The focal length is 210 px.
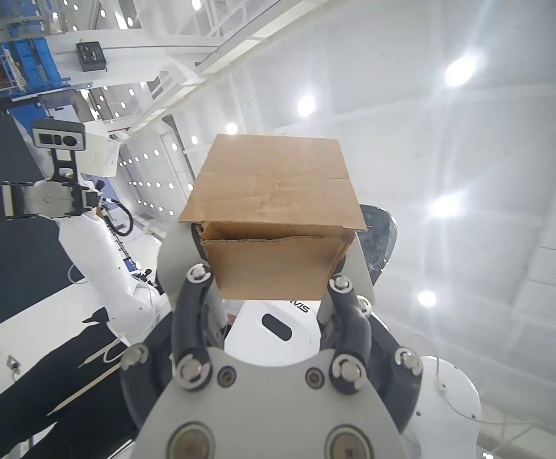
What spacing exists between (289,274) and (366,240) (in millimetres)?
435

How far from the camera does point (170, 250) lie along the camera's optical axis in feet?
0.301

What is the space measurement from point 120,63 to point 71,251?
7.215 meters

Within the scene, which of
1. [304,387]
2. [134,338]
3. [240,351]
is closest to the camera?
[304,387]

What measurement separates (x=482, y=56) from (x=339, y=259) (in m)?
5.463

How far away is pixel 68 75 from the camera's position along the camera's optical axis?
4542mm

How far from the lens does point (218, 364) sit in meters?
0.062

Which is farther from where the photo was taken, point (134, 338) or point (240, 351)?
point (134, 338)

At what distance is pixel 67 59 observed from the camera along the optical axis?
14.329ft

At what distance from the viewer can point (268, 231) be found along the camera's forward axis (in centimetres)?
9.8

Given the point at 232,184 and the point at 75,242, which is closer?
the point at 232,184

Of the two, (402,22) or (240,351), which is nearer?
(240,351)

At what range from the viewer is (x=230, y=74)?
604.2 centimetres

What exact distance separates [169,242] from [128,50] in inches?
295.86

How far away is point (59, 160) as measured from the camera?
30.8 centimetres

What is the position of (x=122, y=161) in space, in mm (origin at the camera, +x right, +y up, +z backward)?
(-5573, 2639, -7530)

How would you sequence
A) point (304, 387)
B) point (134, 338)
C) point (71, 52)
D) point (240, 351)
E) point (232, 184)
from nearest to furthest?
point (304, 387) → point (232, 184) → point (240, 351) → point (134, 338) → point (71, 52)

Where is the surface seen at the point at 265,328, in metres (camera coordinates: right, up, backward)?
(-0.011, -0.176, -0.377)

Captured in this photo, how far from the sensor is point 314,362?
0.062 metres

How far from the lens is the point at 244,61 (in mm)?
5747

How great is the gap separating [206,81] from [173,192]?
374.0 cm

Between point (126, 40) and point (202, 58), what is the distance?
2.012 m

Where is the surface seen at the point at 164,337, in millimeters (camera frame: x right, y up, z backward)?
(-42, -41, -80)
